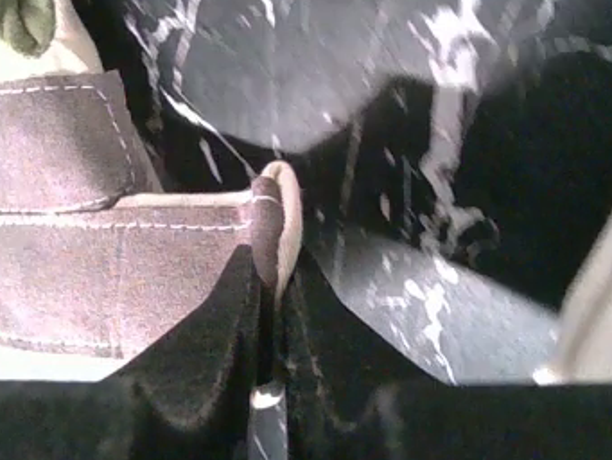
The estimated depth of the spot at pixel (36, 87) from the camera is 16.9 centimetres.
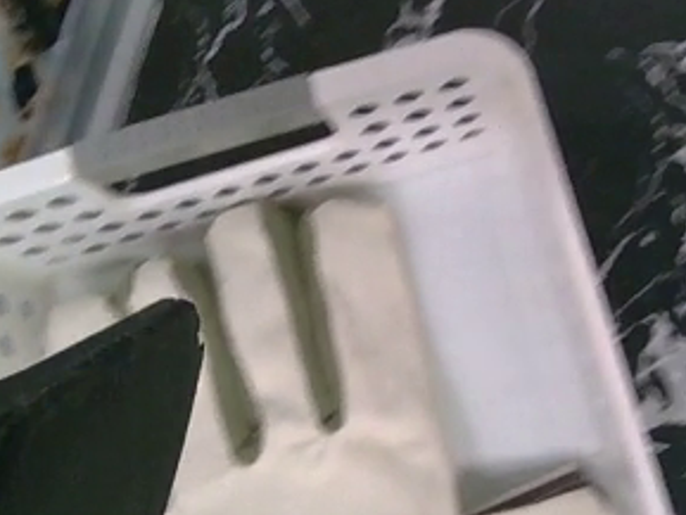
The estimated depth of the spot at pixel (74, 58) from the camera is 45.1 centimetres.
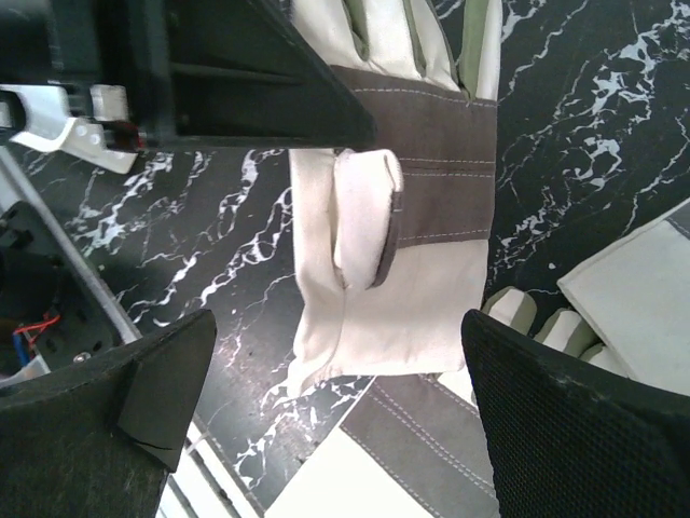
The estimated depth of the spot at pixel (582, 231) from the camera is 31.4 centimetres.
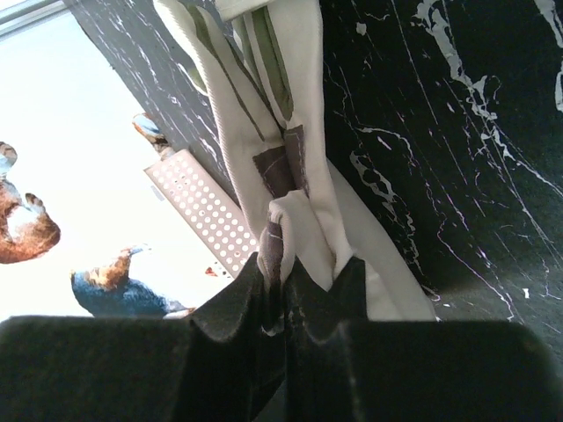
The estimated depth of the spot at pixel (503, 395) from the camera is 2.9 centimetres.
